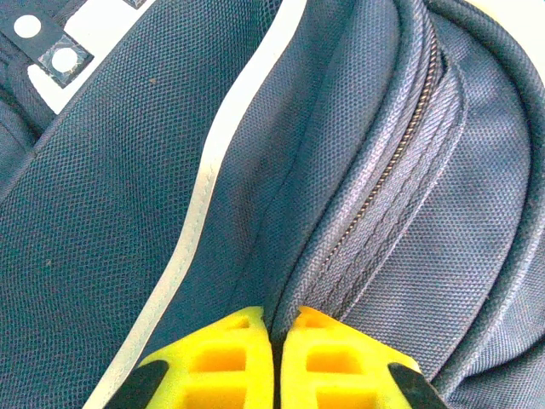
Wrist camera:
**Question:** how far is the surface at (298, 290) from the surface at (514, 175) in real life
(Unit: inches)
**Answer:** about 2.4 inches

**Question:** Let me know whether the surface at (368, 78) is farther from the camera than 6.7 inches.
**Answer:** no

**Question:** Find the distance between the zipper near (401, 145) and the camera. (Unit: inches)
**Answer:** about 2.9 inches

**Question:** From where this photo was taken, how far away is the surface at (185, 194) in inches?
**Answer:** about 4.4 inches

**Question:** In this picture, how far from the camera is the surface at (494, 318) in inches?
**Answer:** about 3.1 inches

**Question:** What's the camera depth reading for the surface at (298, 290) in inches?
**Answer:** about 2.8 inches

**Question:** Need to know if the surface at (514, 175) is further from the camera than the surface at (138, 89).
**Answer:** no

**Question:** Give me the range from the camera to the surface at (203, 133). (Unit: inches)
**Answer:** about 4.5 inches

